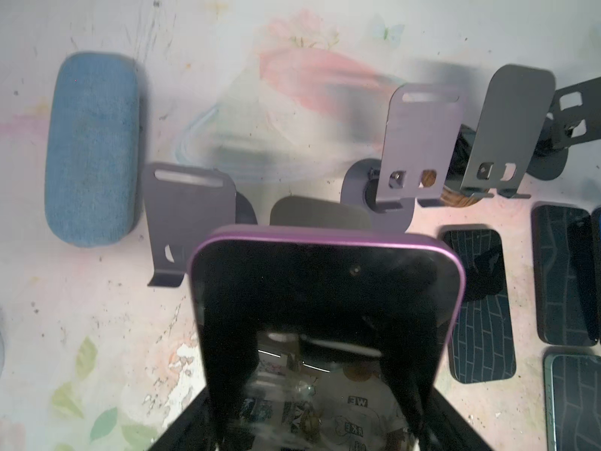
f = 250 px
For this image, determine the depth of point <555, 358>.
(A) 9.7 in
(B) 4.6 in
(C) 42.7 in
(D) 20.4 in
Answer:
(A) 9.7 in
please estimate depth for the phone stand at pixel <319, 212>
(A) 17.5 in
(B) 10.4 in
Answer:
(B) 10.4 in
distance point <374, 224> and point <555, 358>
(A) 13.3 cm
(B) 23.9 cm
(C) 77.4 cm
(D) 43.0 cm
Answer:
(B) 23.9 cm
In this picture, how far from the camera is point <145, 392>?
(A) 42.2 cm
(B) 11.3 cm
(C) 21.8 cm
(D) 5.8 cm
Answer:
(C) 21.8 cm
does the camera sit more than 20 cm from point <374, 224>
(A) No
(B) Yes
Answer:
(B) Yes
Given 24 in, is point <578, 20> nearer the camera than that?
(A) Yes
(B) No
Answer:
(A) Yes
